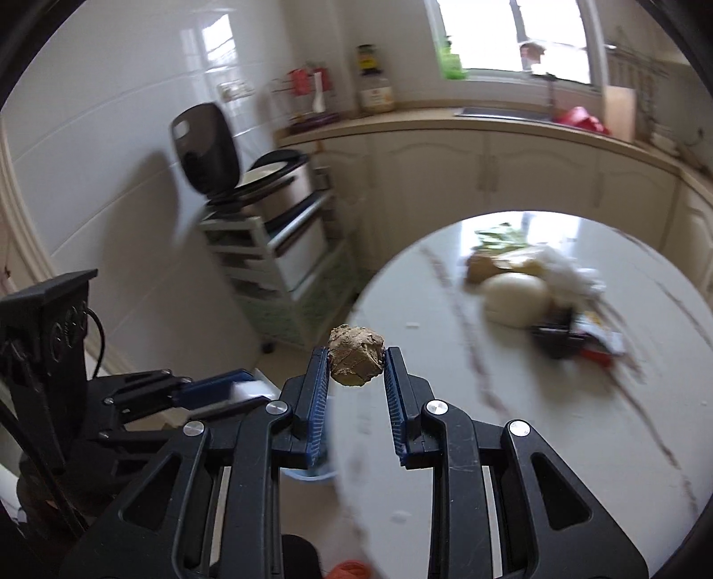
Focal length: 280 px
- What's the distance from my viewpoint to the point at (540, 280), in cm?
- 22.6 centimeters.
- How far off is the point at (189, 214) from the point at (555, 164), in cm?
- 121.9 centimeters.
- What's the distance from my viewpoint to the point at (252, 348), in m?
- 1.116 meters.
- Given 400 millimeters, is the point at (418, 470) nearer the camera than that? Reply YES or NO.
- YES.
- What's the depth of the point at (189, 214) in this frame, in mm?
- 766 millimeters.
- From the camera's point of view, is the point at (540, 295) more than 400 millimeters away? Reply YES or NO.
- NO.
